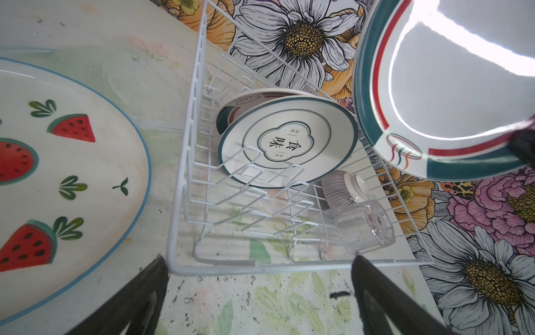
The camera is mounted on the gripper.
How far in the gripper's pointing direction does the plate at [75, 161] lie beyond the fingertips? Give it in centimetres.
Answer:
Around 10 centimetres to go.
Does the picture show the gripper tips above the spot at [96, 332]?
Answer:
Yes.
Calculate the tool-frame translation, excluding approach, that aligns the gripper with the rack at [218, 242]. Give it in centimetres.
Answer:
You'd move 5 centimetres left and 10 centimetres down.
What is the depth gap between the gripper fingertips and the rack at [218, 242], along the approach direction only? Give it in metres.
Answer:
Something like 0.11 metres.
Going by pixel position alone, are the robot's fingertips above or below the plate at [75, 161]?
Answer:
In the photo, the robot's fingertips are below the plate at [75, 161].
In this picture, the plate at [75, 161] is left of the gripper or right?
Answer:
From what I can see, left.
